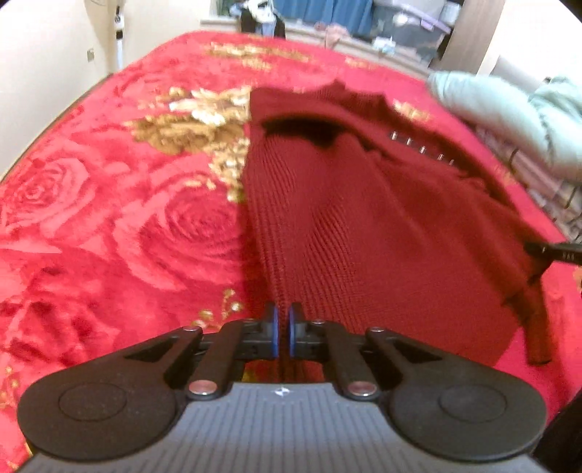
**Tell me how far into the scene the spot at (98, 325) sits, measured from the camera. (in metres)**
0.181 metres

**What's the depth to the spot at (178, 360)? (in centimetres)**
7.2 centimetres

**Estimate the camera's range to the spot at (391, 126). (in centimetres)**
51.7 centimetres

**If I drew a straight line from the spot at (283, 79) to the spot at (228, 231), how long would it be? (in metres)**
0.587 metres

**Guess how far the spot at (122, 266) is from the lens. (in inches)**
8.8 inches

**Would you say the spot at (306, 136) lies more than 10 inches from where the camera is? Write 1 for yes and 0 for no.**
1

